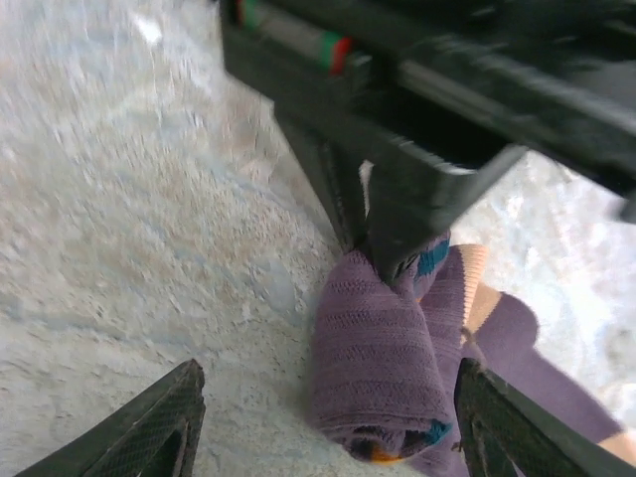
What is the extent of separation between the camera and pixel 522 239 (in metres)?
0.25

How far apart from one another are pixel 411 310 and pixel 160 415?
87 millimetres

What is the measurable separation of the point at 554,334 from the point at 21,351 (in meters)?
0.27

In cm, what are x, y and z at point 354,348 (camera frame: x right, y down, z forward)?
(1.0, 3.5, 12.3)

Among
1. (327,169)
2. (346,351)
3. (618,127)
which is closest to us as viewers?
(618,127)

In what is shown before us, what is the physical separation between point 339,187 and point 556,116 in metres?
0.06

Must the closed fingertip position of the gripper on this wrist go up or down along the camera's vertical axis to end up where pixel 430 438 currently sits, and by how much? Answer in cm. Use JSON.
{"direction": "down", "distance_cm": 2.3}

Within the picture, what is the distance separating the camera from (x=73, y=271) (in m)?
0.11

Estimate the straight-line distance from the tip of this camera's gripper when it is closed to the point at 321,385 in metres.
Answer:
0.03

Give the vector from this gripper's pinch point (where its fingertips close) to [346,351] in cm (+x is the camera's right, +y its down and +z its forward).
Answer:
(0.6, 0.1, 2.9)

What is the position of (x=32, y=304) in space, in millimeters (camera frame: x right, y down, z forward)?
(-79, 18, 104)

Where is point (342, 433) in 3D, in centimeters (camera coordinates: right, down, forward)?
(0.6, 5.8, 11.4)

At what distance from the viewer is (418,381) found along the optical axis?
11.4cm

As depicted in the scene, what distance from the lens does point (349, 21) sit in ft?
0.22

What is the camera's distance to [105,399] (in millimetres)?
107

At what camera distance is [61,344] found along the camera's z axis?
105 mm

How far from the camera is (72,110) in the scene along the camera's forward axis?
12.4cm

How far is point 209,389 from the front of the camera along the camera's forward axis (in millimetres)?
123

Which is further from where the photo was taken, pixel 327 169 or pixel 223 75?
pixel 223 75

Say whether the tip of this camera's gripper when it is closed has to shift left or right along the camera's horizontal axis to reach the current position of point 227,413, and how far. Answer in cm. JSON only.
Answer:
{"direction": "left", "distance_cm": 3.2}

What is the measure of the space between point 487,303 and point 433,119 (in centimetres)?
12.1

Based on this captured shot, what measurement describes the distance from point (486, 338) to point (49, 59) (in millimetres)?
191

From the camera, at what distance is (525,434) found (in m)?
0.06

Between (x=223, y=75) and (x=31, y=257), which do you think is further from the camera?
(x=223, y=75)

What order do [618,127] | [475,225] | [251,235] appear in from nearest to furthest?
1. [618,127]
2. [251,235]
3. [475,225]

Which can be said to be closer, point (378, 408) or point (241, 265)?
point (378, 408)
